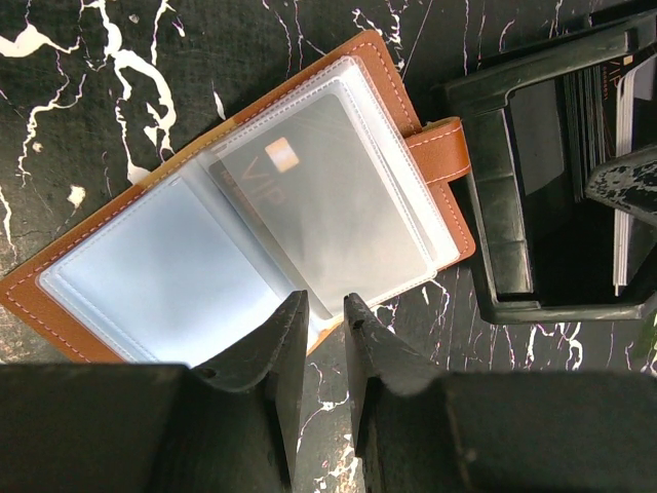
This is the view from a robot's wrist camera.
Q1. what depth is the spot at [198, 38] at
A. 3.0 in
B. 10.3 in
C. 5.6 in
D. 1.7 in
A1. C

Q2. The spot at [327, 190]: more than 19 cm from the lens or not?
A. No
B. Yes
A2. A

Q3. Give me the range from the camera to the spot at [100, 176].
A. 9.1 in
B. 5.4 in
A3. B

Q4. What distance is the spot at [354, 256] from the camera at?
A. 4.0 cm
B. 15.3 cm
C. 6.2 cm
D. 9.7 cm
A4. B

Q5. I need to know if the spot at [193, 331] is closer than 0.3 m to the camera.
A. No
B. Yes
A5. B

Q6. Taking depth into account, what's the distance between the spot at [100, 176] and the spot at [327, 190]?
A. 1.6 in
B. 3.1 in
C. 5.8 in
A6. B

